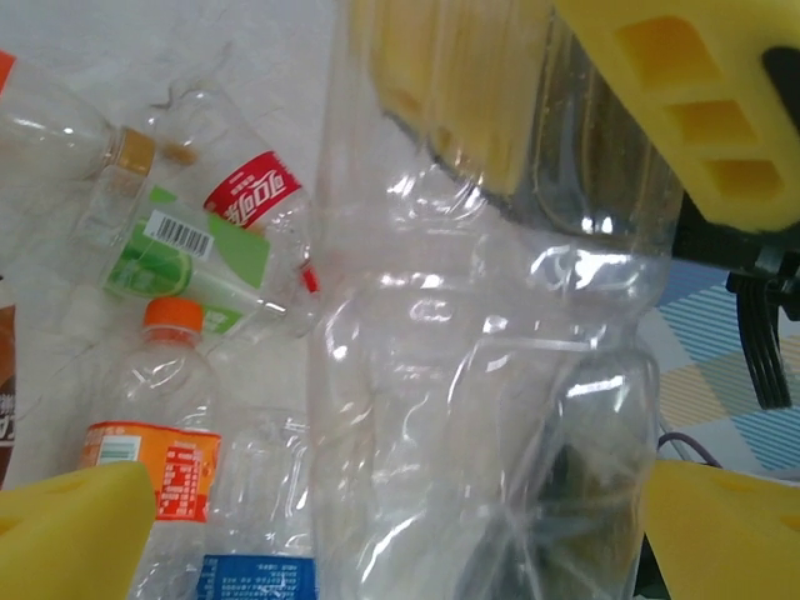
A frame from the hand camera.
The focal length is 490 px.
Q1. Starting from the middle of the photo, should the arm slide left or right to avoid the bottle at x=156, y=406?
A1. Right

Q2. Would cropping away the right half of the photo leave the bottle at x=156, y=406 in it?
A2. Yes

